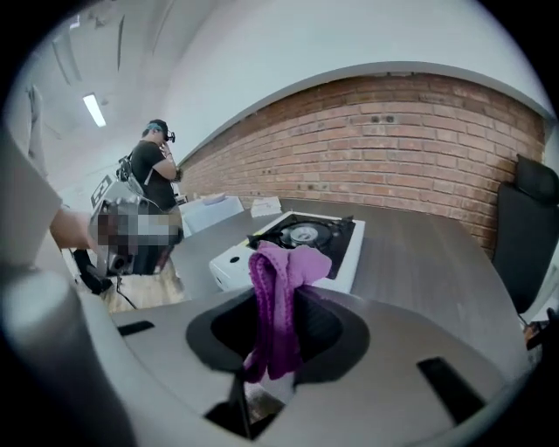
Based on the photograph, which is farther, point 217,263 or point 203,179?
point 203,179

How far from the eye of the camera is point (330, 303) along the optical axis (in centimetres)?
6.9

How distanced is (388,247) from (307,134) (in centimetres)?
72.2

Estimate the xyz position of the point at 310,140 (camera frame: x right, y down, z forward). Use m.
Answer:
(0.194, -0.486, 0.705)

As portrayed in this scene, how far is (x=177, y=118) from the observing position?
1512 millimetres

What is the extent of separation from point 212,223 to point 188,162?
181.9 cm

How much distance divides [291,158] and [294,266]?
87.1 cm

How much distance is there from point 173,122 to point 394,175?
322.2cm

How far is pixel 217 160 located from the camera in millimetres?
1415

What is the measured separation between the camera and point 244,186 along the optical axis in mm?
1270

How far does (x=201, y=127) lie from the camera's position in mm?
1152

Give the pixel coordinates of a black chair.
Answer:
(533, 226)

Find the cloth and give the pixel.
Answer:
(278, 292)

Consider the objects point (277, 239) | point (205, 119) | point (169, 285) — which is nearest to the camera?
point (277, 239)

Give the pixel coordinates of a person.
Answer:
(158, 170)

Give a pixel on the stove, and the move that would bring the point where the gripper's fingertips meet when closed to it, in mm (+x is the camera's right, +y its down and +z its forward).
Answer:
[301, 241], offset (61, -6, 189)

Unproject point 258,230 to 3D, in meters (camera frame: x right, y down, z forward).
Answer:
(-0.088, 0.040, 0.570)

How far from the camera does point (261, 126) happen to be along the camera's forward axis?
0.866m

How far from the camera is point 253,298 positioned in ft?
0.289

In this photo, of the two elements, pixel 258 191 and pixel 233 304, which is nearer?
pixel 233 304

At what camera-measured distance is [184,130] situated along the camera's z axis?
146.9 centimetres
